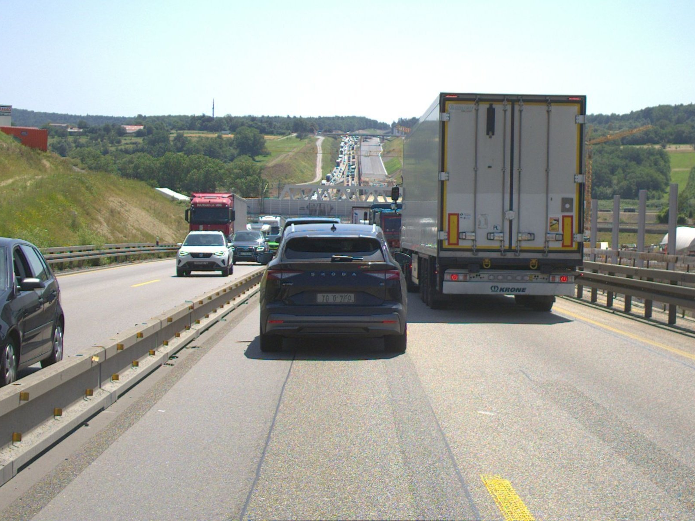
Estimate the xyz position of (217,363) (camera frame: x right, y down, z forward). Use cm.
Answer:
(-148, 116, 1694)

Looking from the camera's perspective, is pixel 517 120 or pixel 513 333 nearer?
pixel 513 333

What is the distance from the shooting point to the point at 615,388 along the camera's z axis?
14.6 meters

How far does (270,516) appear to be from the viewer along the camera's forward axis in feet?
26.0

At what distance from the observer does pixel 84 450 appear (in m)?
10.4

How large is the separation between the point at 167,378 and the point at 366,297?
301cm

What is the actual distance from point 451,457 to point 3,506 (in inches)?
129

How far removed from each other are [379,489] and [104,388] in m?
4.16

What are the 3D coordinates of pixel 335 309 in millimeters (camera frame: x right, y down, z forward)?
(-136, 555, 16967)

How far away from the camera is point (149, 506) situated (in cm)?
823

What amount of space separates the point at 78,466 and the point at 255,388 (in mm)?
4770

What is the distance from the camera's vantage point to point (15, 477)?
28.8 feet

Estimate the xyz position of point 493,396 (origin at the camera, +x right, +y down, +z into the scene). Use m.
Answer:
(1.35, 1.26, 13.82)

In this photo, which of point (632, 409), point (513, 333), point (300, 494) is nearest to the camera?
point (300, 494)

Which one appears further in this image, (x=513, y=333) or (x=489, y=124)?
(x=489, y=124)

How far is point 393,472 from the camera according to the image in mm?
9499

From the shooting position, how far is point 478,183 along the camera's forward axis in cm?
2593

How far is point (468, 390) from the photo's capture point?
47.2 feet

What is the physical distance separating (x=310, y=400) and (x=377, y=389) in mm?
1256

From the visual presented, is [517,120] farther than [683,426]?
Yes

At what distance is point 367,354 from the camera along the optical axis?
17762mm

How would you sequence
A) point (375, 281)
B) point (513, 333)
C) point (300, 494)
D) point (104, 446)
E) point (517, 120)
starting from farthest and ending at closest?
point (517, 120)
point (513, 333)
point (375, 281)
point (104, 446)
point (300, 494)

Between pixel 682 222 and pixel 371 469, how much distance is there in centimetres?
3939
